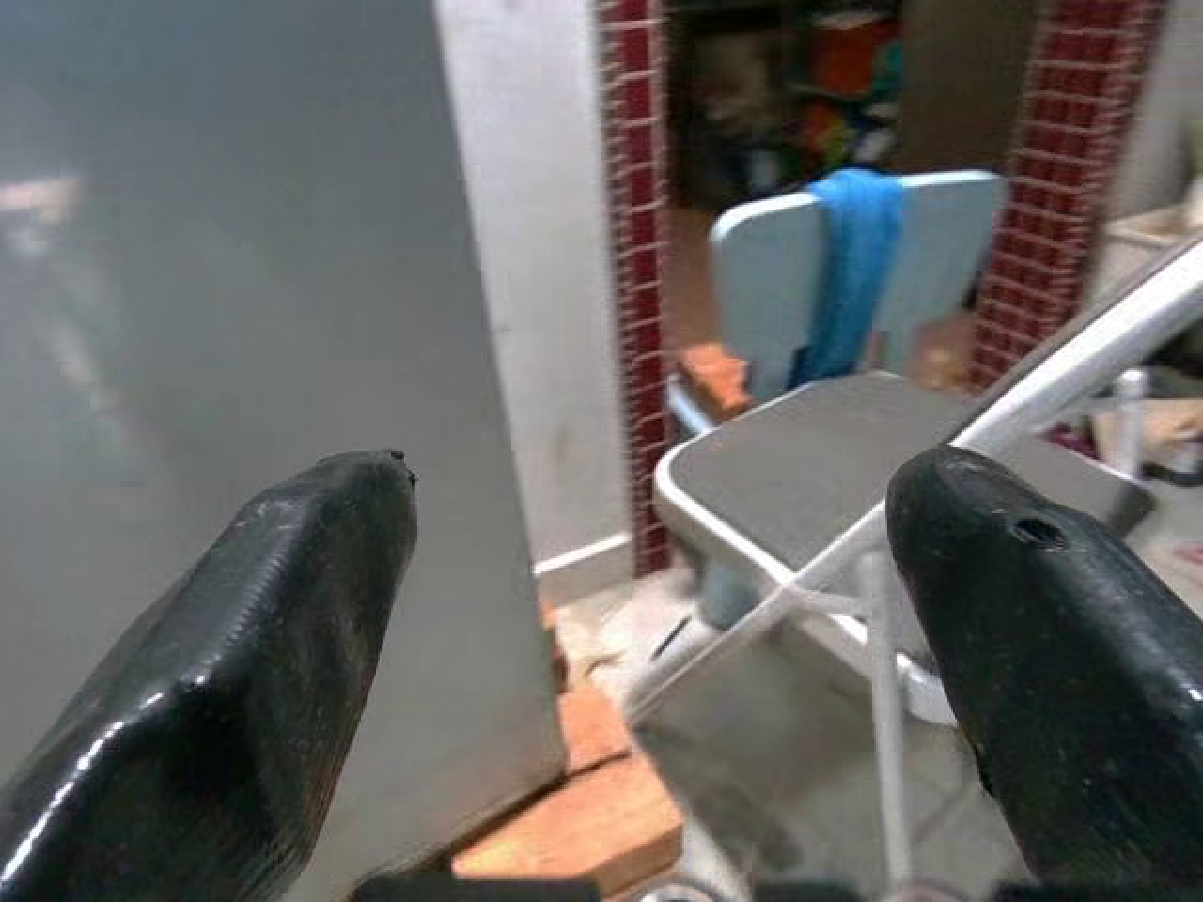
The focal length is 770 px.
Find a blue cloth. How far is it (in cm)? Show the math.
Pixel: (861, 202)
Edge pixels: (840, 375), (859, 169)
Size in the image = √((859 − 840)² + (375 − 169)²) = 207 px
Real size ≈ 24.7 cm
Distance = focal length × real size ÷ size in the image = 770 × 24.7 ÷ 207 = 91.9 cm
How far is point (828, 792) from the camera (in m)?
0.947
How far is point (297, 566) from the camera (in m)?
0.070
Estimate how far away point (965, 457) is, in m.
0.096
